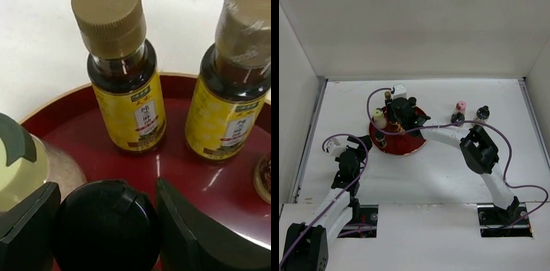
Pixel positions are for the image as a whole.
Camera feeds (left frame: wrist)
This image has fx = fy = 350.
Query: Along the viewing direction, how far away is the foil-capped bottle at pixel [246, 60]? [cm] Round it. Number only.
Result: 15
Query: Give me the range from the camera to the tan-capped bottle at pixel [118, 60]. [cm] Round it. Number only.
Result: 16
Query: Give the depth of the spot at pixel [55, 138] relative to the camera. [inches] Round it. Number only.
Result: 11
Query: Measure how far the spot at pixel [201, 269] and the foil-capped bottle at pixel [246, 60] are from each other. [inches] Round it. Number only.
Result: 4
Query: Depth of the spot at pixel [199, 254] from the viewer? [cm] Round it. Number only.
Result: 7
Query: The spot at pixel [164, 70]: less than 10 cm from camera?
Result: no
